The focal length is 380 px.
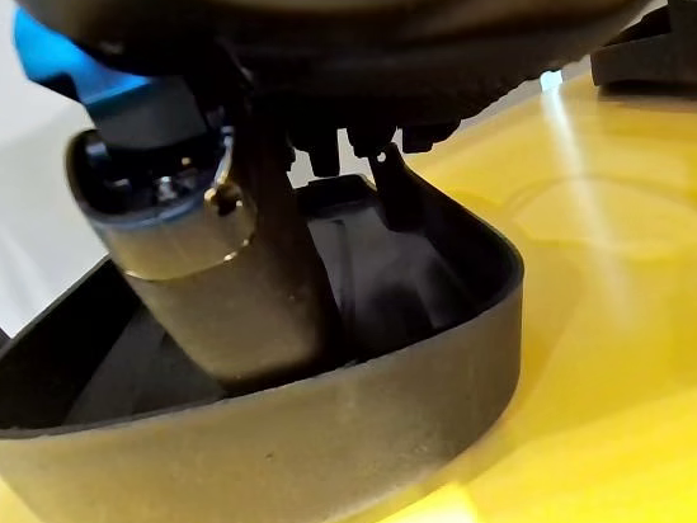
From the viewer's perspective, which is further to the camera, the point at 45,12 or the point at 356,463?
the point at 356,463

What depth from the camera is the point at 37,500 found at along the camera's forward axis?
67 millimetres

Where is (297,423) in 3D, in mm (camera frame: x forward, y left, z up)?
(60, 8, -26)

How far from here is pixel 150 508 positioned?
64mm

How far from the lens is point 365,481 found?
0.221ft

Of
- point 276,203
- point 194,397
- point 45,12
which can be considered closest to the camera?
point 45,12

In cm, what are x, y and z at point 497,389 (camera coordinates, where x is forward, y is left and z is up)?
(8.2, -3.2, -2.7)

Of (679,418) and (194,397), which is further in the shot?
(194,397)

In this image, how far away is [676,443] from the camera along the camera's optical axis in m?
0.072

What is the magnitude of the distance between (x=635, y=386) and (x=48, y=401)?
15.4cm

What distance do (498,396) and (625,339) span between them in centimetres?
4.2

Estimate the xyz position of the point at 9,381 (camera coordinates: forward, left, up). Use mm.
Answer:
(98, 92, -32)

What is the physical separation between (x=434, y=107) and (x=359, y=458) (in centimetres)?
6.4

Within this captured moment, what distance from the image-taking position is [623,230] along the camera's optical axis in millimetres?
140

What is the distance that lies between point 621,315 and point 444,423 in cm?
6.9

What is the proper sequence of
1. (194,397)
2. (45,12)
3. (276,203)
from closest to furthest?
(45,12)
(276,203)
(194,397)

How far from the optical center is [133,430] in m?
0.059

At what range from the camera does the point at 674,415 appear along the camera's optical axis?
0.077m

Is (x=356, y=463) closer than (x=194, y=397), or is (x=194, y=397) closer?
(x=356, y=463)

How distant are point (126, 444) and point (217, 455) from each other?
1.5 cm

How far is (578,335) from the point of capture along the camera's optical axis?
107 millimetres

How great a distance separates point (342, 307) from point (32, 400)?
0.100 meters

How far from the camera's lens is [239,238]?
54 millimetres
